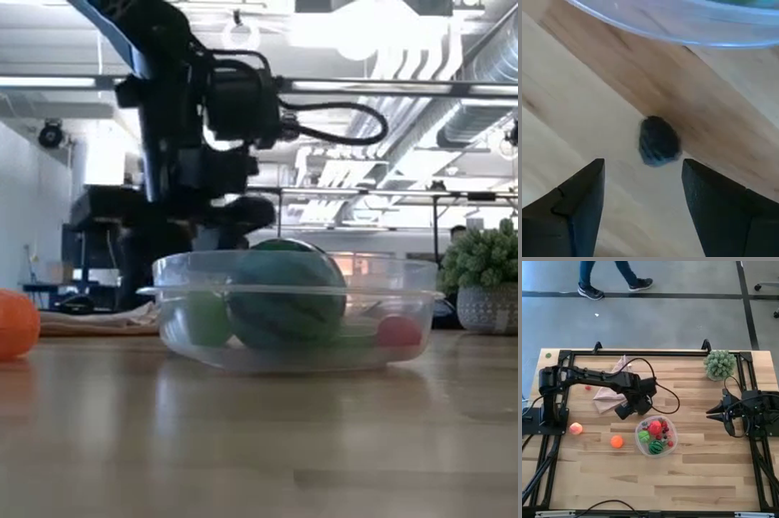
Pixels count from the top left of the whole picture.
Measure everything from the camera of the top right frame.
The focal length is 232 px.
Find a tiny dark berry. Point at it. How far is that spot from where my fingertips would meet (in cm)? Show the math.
Where the fingertips would meet: pixel (648, 172), depth: about 11.0 cm
Tiny dark berry: pixel (658, 140), depth: about 11.9 cm
Ahead = object depth - fingertip depth = 11.9 - 11.0 = 0.9 cm
Right of the fingertips: about 0.6 cm
Down from the fingertips: about -1.5 cm
Distance = sqrt(ahead^2 + right^2 + down^2) = sqrt(0.9^2 + 0.6^2 + (-1.5)^2) = 1.8 cm
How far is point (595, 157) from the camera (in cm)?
14.7
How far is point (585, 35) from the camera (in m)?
0.14
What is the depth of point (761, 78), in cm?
12.9
